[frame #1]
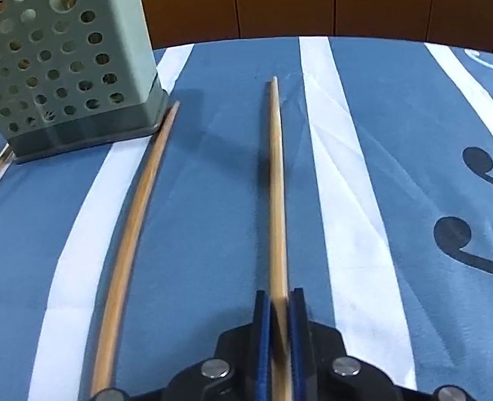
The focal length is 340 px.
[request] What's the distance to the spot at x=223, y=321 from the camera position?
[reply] 0.127 metres
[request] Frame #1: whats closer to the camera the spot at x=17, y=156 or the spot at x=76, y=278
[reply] the spot at x=76, y=278
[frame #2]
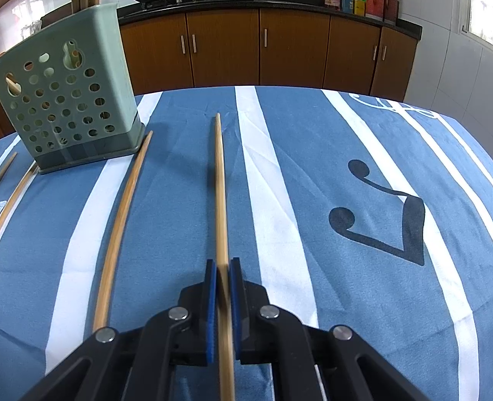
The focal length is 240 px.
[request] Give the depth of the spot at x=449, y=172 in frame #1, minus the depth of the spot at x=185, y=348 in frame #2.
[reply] 0.109 metres
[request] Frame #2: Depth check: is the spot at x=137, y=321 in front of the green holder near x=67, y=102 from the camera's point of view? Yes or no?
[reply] yes
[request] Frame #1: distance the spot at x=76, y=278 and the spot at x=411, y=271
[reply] 0.154 metres
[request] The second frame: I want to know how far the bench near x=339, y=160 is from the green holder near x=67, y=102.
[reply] 0.248 metres
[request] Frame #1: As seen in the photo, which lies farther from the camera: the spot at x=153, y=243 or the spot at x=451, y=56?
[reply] the spot at x=451, y=56
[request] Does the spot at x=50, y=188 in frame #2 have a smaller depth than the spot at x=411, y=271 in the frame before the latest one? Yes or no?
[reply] no
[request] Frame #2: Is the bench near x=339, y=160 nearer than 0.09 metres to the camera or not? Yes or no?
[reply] no
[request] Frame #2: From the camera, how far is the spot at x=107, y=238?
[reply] 0.139 metres
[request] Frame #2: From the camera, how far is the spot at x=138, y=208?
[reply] 0.157 metres
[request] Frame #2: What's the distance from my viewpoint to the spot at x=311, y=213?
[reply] 0.159 metres
